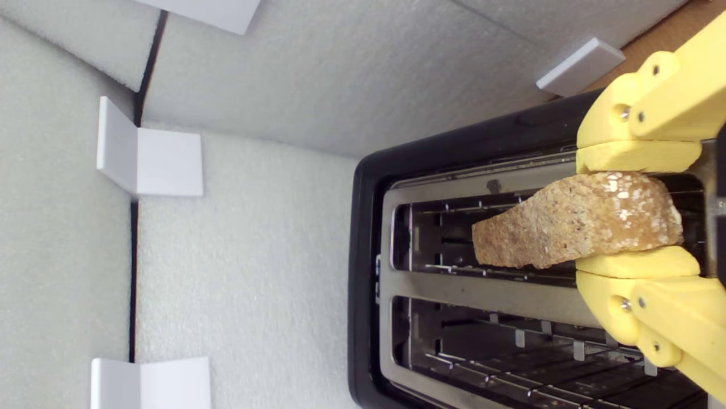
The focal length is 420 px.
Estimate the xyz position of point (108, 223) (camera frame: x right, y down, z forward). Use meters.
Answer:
(-0.210, 0.011, 0.371)

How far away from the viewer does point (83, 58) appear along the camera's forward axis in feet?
1.254

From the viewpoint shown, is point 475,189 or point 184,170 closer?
point 475,189

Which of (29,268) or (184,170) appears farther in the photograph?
(184,170)

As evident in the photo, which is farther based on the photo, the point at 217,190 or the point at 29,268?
the point at 217,190

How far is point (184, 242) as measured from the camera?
1.395ft

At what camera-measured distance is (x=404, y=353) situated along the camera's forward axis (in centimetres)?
35.2

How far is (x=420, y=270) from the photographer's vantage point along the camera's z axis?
0.357m

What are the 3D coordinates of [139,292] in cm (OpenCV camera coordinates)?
(-18.8, 7.2, 38.2)

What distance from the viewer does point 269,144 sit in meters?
0.542

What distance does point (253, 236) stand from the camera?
470 mm

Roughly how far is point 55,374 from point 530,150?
0.332 m

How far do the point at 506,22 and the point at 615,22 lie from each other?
122 millimetres

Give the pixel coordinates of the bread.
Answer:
(573,226)

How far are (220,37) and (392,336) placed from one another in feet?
0.996

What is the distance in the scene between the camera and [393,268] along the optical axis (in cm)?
35.3

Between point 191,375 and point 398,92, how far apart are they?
36.4 cm

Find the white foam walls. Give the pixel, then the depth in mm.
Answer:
(254, 255), 458 mm

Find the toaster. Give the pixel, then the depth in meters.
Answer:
[368, 238], 0.381 meters

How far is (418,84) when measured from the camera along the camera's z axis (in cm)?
49.0
